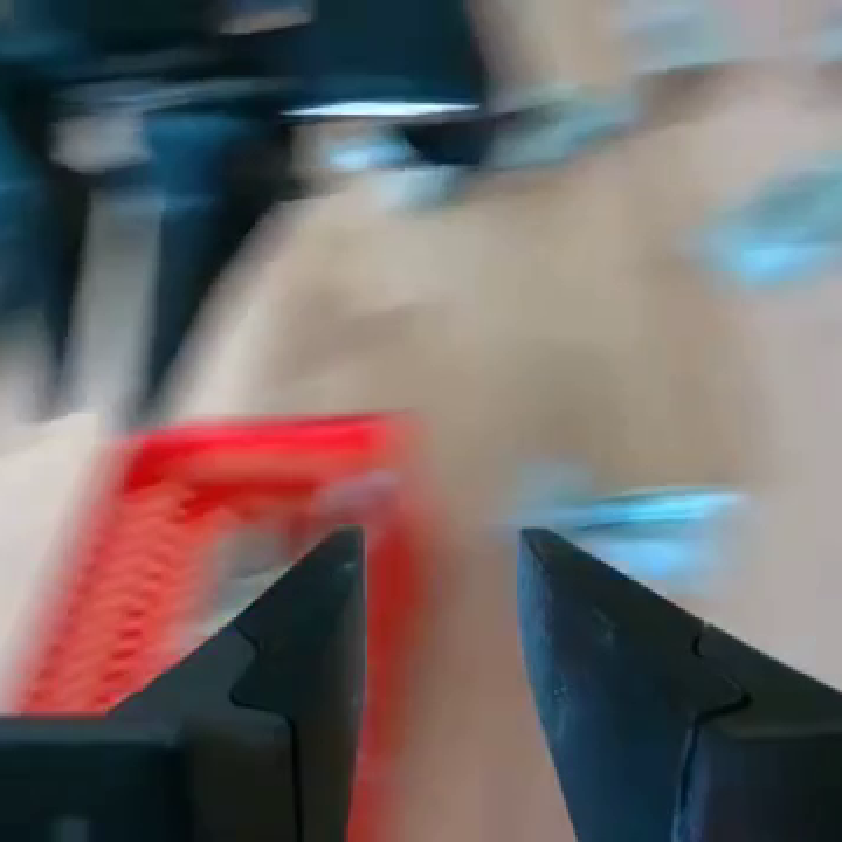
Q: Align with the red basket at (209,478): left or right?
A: Left.
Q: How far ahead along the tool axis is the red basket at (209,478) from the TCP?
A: Approx. 149 millimetres.
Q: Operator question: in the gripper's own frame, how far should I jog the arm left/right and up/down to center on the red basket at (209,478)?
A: 69 millimetres to the left, 53 millimetres down.
